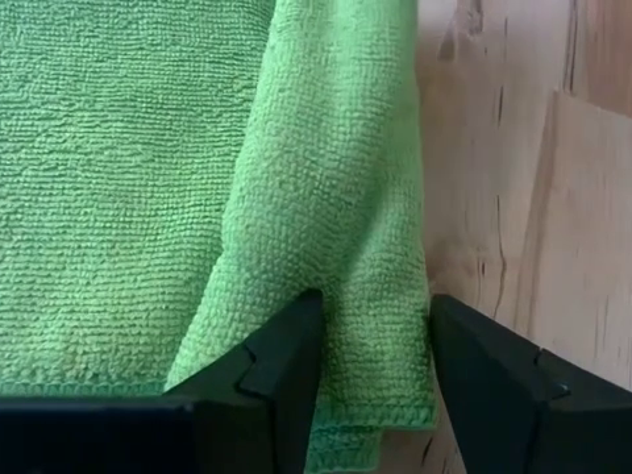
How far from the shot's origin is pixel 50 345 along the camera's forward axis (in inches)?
4.09

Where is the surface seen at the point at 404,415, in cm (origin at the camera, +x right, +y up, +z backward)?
(1.9, -3.8, -9.0)

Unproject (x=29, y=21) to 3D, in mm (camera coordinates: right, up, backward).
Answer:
(-89, 67, -139)

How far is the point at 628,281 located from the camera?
0.118 metres

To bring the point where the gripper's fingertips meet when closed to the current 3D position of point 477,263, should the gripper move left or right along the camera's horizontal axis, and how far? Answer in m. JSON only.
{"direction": "right", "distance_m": 0.029}

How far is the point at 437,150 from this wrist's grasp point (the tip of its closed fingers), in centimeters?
5.7

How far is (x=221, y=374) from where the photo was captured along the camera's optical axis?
0.065 meters

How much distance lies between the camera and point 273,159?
102 millimetres

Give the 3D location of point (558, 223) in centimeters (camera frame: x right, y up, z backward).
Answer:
(7.3, 0.4, -12.4)

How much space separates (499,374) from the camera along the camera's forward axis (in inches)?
2.68

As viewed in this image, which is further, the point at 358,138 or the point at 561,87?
the point at 561,87

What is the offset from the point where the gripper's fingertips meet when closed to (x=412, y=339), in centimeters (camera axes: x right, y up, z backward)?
(0.5, -0.3, 1.3)

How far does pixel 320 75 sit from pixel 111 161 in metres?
0.063

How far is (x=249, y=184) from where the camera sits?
0.333 feet

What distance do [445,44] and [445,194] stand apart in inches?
2.33

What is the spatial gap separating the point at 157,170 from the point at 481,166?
0.096 m

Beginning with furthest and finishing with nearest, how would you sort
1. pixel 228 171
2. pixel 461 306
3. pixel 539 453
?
pixel 228 171 > pixel 461 306 > pixel 539 453

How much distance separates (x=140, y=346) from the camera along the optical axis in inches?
4.09

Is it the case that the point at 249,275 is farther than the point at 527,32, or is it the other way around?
the point at 527,32

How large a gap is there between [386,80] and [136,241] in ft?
0.255

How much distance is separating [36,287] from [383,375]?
0.088 meters

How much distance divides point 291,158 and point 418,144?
0.036 metres

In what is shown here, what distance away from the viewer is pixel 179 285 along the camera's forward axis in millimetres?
110

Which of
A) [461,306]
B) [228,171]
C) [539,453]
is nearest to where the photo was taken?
[539,453]

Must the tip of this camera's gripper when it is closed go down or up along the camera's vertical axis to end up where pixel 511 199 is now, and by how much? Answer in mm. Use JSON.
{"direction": "up", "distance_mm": 32}

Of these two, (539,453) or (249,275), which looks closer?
(539,453)

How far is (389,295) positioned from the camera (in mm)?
99
